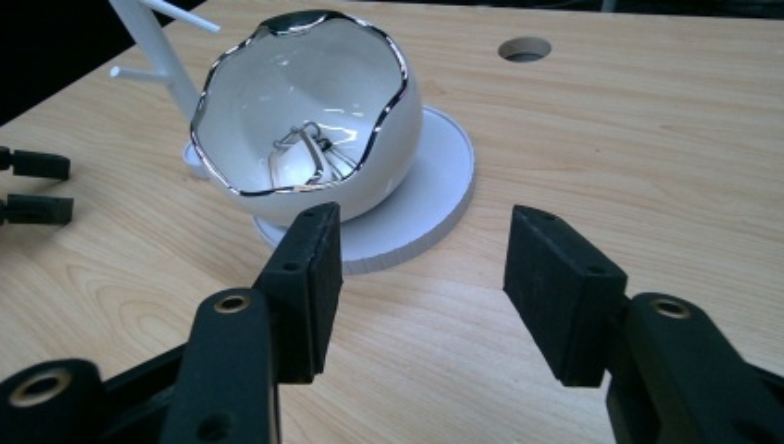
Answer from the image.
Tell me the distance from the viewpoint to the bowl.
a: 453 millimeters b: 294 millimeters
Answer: b
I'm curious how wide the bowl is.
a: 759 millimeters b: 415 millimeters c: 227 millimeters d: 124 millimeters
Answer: d
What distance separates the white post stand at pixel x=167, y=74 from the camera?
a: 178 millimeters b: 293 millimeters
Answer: b
